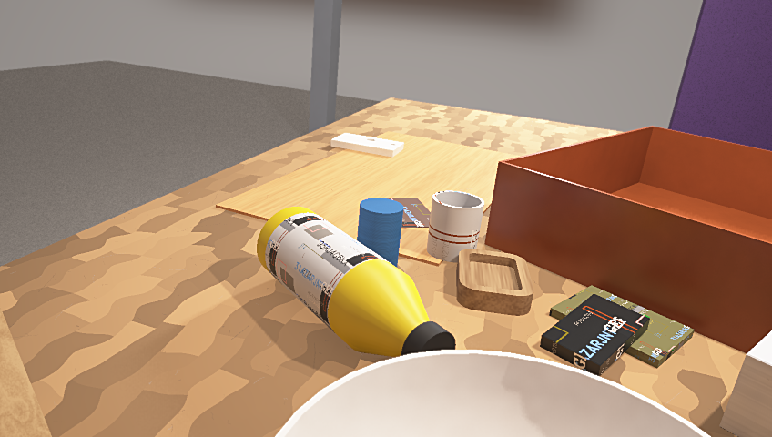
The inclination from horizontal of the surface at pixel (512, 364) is 76 degrees.
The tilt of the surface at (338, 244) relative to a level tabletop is 8 degrees.
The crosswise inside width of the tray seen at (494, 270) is 4.0 centimeters.
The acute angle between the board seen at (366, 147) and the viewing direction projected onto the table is 74 degrees.
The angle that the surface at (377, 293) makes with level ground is 38 degrees.
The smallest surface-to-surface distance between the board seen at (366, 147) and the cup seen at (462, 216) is 29.7 centimeters.
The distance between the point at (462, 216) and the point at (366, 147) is 36.4 centimeters.
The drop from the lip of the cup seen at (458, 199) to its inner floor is 4.6 centimeters.
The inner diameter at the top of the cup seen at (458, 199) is 4.1 centimeters.
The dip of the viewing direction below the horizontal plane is 21 degrees.
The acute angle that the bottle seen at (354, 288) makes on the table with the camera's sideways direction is 54 degrees.
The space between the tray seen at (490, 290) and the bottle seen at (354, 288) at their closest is 6.5 centimeters.
